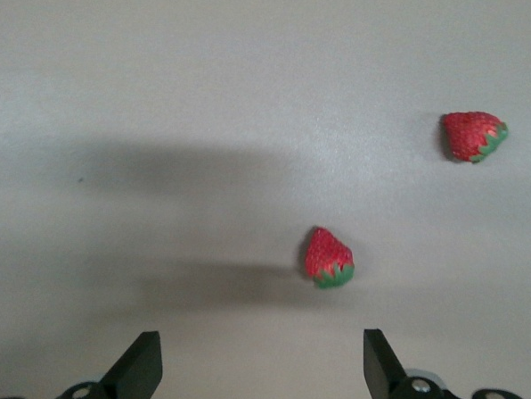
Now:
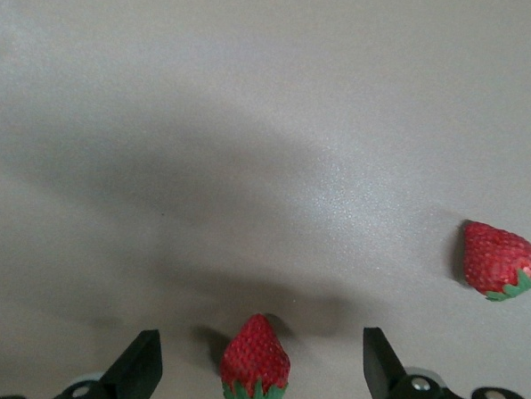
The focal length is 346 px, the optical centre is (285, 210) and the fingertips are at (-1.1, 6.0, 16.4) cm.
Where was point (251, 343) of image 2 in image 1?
[321, 245]
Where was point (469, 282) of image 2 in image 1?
[457, 156]
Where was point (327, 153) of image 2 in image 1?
[329, 102]
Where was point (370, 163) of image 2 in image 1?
[361, 98]
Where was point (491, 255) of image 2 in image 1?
[464, 131]
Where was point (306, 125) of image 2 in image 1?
[308, 86]
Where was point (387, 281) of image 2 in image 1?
[400, 177]
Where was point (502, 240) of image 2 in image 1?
[469, 119]
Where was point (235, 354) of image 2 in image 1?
[314, 256]
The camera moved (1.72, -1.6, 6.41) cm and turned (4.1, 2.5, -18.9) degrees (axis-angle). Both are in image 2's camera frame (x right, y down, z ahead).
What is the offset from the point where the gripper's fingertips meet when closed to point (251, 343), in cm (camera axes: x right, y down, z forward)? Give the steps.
In image 1: (321, 245)
Lens distortion: small
With the camera's turn undone = (321, 245) rotated by (-4.1, -2.5, 18.9) degrees = (289, 277)
Disparity in y = 277 - 343 = -66 px
Pixels from centre = 277 - 210 = 67 px
Depth = (focal length · move down - pixels from centre · move ahead) / disparity = (346 · (-1.6) - 67 · 6.41) / (-66) = (-553.6 - 429.47) / (-66) = -983.07 / (-66) = 14.9 cm
Right of the camera = (x - centre x) · depth / focal length = (251 - 285) · 14.9 / 346 = -1.5 cm
Down from the camera = (y - centre y) · depth / focal length = (343 - 210) · 14.9 / 346 = 5.7 cm
From the fingertips = (right, down, depth) - fingertips = (-1.5, 5.7, 14.9) - (-1.1, 6.0, 16.4) = (-0.4, -0.3, -1.5) cm
If I closed now, would that point be between the fingertips? yes
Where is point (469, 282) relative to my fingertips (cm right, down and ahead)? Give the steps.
In image 1: (457, 156)
Lens distortion: small
With the camera's turn undone = (457, 156) rotated by (-4.1, -2.5, 18.9) degrees = (442, 236)
Disparity in y = 236 - 282 = -46 px
Pixels from centre = 236 - 210 = 26 px
Depth = (focal length · move down - pixels from centre · move ahead) / disparity = (346 · (-1.6) - 26 · 6.41) / (-46) = (-553.6 - 166.66) / (-46) = -720.26 / (-46) = 15.7 cm
Right of the camera ≈ 8.5 cm
Down from the camera ≈ 3.3 cm
From the fingertips = (right, down, depth) - fingertips = (8.5, 3.3, 15.7) - (-1.1, 6.0, 16.4) = (9.6, -2.7, -0.7) cm
If I closed now, would that point be between the fingertips? no
